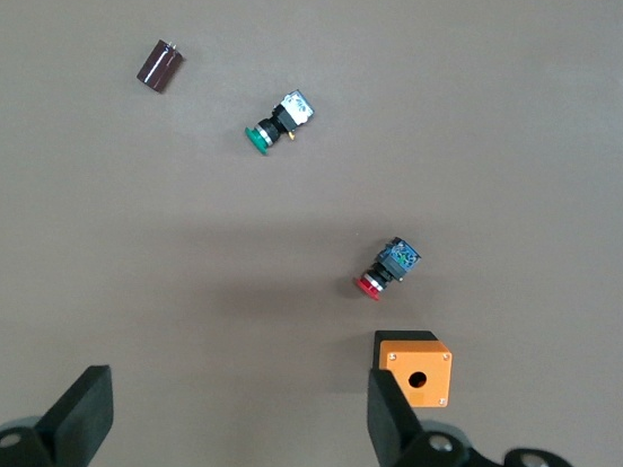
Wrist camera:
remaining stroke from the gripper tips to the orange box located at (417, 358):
33.0 centimetres
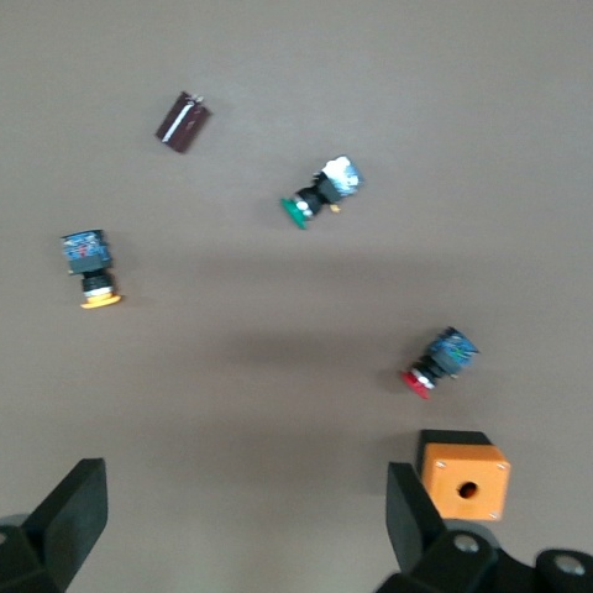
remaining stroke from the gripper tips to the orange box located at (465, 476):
31.2 centimetres
